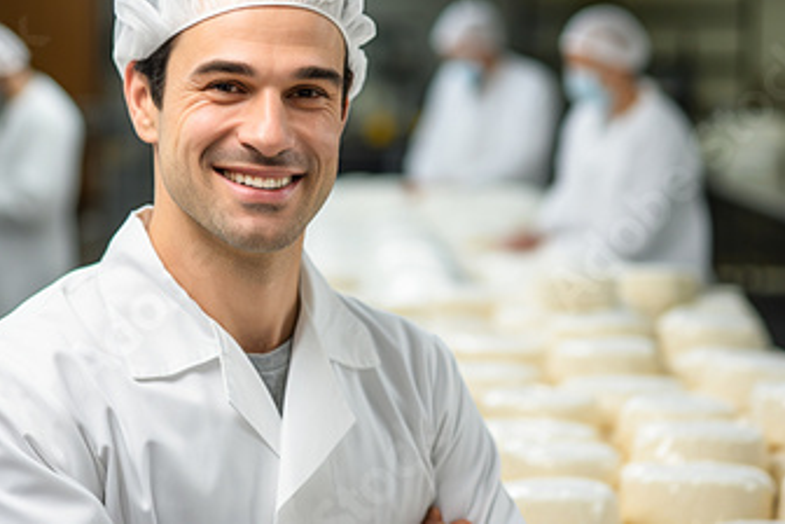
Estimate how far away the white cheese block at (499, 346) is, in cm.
216.5
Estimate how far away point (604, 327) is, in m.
2.36
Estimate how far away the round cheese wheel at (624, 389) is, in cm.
197.9
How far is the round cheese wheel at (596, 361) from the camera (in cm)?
213.3
